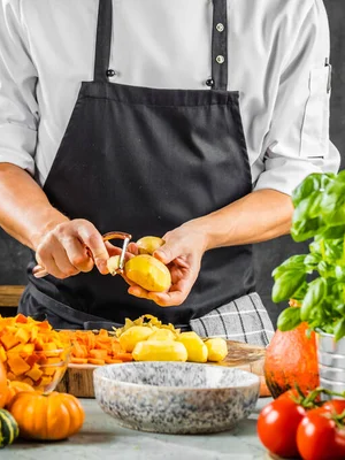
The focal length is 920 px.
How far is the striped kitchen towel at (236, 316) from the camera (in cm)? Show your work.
Opposite edges: (189, 322), (272, 322)
Actual size ≈ 20.4 cm
Size in pixels = 272 - 189 = 83 px
Distance from the camera = focal length * actual size / size in pixels = 920 * 20.4 / 83 = 226.1 cm
